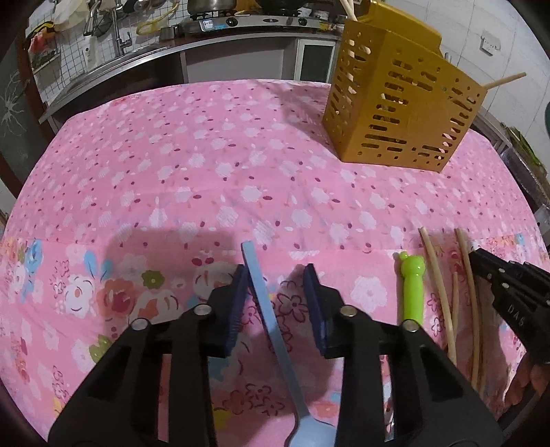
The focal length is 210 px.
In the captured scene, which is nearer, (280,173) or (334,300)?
(334,300)

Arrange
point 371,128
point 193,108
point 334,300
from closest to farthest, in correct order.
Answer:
point 334,300
point 371,128
point 193,108

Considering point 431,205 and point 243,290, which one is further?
point 431,205

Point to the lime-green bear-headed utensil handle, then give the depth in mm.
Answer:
(413, 285), 116 mm

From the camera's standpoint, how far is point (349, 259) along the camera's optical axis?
0.13 m

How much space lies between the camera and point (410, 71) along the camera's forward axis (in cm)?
10.7

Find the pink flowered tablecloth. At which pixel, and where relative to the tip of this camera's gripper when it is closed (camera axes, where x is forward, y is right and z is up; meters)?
(206, 165), offset (0.039, -0.057, 0.080)

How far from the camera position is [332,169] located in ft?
0.58

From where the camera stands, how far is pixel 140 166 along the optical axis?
166 millimetres

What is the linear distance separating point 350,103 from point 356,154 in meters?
0.05

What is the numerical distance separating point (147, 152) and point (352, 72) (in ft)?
0.67

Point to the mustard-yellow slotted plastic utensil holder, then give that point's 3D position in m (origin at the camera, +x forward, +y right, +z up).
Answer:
[402,113], at (0.142, 0.110, 0.090)

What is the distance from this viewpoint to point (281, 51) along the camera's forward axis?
0.86m

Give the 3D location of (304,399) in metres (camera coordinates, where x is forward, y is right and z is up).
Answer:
(0.085, 0.017, -0.099)

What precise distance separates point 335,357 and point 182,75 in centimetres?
94.3

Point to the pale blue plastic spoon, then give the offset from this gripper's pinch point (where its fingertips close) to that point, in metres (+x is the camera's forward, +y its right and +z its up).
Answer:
[272, 320], offset (-0.021, -0.001, -0.022)

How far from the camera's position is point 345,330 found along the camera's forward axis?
0.216 feet

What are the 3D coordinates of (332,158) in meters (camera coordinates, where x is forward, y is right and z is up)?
(0.188, 0.054, 0.056)

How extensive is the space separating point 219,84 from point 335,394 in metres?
0.37

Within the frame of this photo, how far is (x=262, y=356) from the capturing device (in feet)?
0.32

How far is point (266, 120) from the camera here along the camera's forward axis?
213 millimetres
